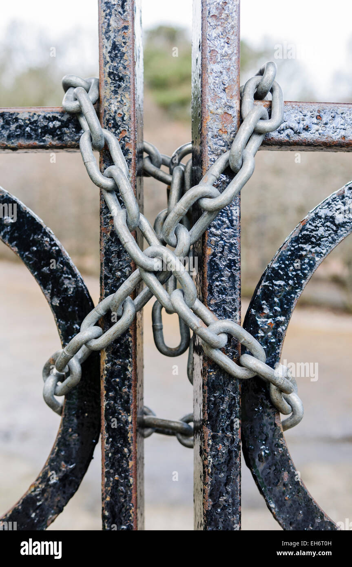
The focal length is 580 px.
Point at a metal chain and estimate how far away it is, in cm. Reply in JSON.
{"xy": [170, 260], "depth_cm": 48.2}
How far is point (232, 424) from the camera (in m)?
0.555
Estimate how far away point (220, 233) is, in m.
0.550
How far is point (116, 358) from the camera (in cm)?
56.6
